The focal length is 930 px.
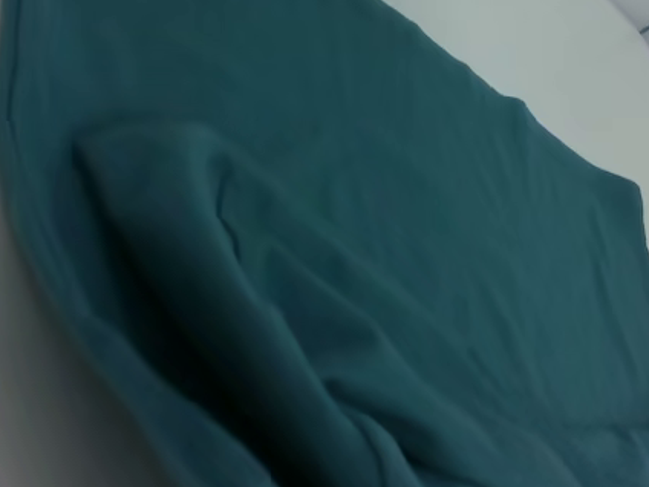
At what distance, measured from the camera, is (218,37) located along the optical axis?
0.382 m

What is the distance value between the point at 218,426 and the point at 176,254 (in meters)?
0.053

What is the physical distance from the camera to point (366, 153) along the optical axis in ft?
1.432

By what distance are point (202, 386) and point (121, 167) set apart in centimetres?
7.3

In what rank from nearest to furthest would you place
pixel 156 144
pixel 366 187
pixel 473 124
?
pixel 156 144
pixel 366 187
pixel 473 124

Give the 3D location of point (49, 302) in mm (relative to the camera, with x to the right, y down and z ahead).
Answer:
(-72, 16, 242)

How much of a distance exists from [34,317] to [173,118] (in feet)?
0.360

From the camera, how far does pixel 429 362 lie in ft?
1.270

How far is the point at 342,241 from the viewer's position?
1.246 ft

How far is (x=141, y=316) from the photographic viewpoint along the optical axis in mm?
270

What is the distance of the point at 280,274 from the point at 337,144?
10.5cm

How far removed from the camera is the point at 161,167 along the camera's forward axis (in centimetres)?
30.2

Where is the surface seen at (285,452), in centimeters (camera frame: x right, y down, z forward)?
(-1.2, 6.2, 28.0)

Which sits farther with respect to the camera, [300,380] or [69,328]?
[300,380]

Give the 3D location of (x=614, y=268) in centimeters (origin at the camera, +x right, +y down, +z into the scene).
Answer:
(18.9, 1.6, 62.9)

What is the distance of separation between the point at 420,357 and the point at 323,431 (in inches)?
4.20

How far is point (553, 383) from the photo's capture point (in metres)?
0.471

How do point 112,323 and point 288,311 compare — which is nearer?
point 112,323

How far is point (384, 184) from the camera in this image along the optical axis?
437 millimetres

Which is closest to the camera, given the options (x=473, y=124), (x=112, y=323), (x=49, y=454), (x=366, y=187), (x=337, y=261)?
(x=49, y=454)

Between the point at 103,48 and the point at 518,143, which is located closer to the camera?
the point at 103,48

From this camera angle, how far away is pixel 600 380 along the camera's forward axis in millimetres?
520

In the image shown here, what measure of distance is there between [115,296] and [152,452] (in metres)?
0.045
